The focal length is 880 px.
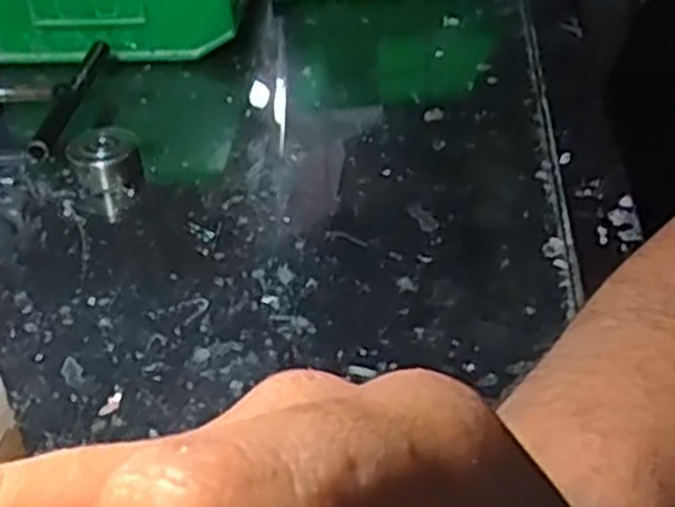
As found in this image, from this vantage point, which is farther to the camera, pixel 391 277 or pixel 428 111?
pixel 428 111

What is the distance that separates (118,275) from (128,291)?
12 mm

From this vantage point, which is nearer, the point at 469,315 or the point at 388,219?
the point at 469,315

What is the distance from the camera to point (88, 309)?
0.36 metres

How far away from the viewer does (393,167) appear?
0.44m

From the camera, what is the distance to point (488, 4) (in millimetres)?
601

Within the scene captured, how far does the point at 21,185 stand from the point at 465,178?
224 millimetres

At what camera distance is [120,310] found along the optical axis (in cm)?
36.1

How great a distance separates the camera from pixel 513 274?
369mm

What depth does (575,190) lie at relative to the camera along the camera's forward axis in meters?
0.42

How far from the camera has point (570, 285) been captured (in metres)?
0.37

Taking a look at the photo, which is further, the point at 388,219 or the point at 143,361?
the point at 388,219

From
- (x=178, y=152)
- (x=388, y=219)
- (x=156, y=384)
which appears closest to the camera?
(x=156, y=384)

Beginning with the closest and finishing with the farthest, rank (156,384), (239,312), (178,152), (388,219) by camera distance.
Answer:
(156,384) → (239,312) → (388,219) → (178,152)

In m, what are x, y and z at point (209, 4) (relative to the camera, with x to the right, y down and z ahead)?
(-0.078, -0.152, 0.524)

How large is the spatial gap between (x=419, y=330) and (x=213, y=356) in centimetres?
8.1

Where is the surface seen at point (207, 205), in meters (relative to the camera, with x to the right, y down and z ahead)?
(-0.063, -0.023, 0.420)

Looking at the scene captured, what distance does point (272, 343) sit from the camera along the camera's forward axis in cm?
34.3

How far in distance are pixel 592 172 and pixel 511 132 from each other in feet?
0.18

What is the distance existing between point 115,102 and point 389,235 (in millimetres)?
223

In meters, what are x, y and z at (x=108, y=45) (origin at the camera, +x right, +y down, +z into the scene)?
(-0.144, -0.131, 0.537)

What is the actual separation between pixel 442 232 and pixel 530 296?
0.05 metres

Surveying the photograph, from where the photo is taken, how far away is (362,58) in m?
0.64
